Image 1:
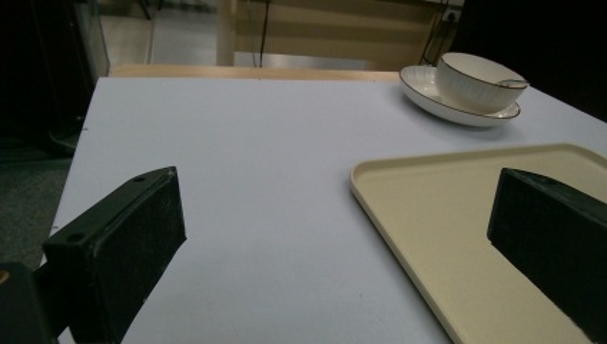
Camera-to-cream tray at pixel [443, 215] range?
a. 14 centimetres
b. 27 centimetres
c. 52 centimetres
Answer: b
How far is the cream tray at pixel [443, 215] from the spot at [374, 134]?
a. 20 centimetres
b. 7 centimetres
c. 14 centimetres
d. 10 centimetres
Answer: c
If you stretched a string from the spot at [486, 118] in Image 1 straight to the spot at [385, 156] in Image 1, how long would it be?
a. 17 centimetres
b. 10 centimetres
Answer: a
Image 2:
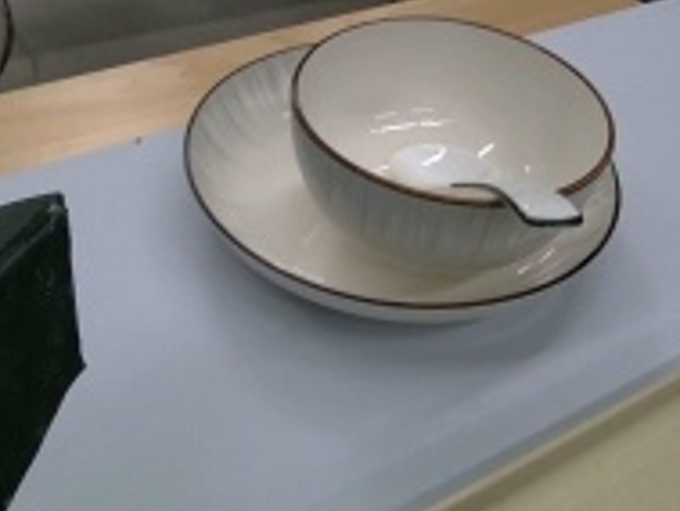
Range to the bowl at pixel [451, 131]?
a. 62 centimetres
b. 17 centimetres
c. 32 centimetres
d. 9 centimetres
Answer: c
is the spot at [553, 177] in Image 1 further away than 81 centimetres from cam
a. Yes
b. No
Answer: b
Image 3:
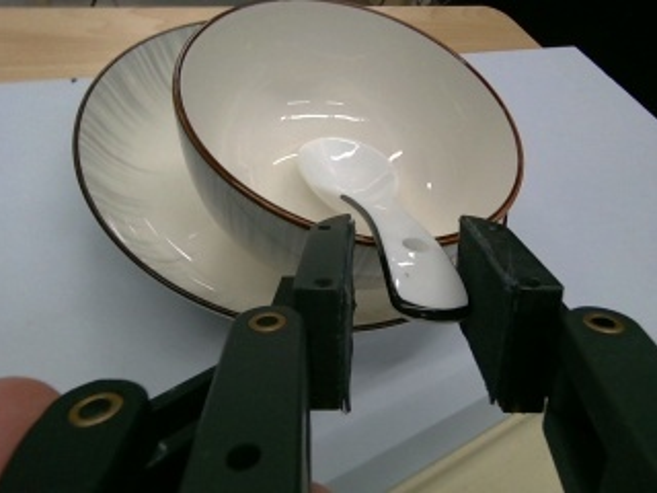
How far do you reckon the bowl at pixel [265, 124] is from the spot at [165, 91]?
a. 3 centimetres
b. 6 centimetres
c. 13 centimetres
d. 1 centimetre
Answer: b
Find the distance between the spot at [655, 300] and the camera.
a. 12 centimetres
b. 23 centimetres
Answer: b
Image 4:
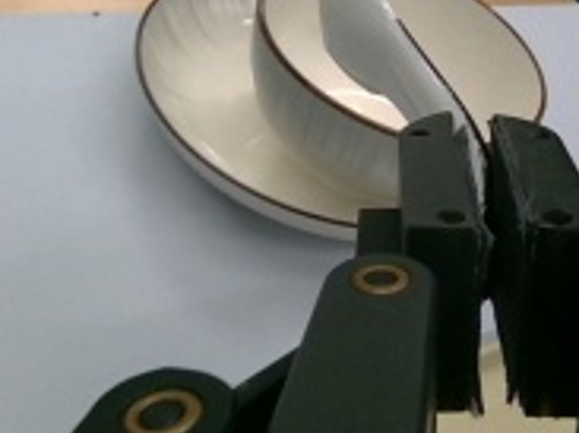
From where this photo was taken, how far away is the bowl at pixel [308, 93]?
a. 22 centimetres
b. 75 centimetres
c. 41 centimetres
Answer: a
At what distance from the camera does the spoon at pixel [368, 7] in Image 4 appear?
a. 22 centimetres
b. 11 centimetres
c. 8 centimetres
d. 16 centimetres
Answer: d
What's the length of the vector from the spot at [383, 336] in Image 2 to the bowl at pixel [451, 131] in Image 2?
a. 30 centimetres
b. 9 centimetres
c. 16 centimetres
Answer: b
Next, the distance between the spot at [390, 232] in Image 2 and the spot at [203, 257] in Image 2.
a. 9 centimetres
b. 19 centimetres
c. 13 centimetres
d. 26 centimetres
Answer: a
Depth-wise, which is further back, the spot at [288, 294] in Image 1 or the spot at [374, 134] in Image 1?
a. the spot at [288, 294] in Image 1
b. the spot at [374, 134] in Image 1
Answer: b
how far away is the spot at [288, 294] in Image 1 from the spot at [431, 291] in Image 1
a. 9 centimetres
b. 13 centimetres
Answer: a
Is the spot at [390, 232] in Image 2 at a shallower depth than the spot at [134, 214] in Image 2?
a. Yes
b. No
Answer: a
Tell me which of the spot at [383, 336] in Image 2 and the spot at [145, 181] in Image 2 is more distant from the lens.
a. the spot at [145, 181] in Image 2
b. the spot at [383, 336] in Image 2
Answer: a
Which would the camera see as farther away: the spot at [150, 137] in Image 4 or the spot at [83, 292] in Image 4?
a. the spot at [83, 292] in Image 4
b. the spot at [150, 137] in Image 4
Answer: b
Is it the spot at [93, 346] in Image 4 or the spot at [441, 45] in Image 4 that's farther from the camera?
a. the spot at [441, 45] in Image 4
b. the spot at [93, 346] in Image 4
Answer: a
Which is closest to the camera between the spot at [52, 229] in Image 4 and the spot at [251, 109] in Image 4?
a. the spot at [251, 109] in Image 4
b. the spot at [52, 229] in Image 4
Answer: b
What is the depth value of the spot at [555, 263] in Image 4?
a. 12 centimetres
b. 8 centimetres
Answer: b
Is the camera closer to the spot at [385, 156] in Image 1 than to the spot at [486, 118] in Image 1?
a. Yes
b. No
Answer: a
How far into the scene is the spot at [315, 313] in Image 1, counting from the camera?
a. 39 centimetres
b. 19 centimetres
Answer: b
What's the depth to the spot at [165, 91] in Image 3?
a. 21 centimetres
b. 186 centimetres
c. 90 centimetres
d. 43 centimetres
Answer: a
